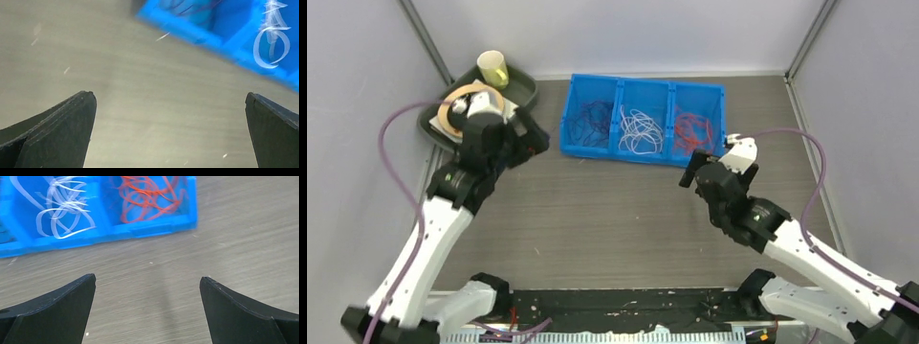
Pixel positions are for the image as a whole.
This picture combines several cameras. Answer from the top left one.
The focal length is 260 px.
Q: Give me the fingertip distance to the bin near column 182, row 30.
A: 259mm
